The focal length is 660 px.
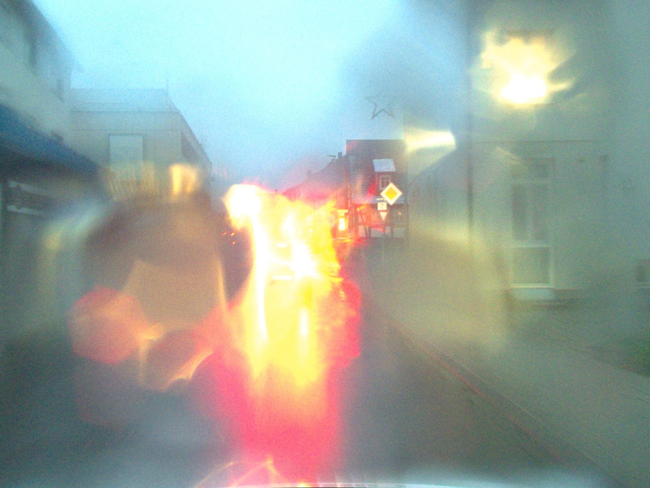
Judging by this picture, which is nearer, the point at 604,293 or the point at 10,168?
the point at 604,293

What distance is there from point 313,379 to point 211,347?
93.3 inches

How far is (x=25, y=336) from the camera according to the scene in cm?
1129

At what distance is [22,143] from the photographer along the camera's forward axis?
788 inches

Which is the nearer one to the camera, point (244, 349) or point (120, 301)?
point (244, 349)

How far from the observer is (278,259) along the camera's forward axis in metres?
17.6

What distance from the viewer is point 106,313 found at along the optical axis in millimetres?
18355

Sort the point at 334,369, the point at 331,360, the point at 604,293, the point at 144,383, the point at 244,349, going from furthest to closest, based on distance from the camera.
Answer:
the point at 604,293, the point at 244,349, the point at 331,360, the point at 334,369, the point at 144,383

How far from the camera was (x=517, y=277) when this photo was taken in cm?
1428

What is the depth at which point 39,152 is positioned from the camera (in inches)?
845

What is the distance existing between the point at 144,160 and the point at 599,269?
44967mm

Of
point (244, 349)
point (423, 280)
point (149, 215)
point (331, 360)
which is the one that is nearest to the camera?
point (331, 360)

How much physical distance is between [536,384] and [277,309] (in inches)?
446

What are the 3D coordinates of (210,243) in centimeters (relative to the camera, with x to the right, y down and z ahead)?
(-1113, -2, 6343)

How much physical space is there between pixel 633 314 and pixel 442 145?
5.15m

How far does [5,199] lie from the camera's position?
19669mm

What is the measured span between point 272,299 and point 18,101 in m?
14.1

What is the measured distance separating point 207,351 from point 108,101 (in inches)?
2029

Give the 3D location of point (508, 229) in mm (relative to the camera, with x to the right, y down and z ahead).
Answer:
(3904, -294, 13949)

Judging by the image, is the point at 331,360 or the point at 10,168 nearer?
the point at 331,360

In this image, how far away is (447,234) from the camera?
46.3 feet

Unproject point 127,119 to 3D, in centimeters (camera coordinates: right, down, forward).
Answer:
(-1610, -967, 5326)

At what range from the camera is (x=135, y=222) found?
52.3 meters
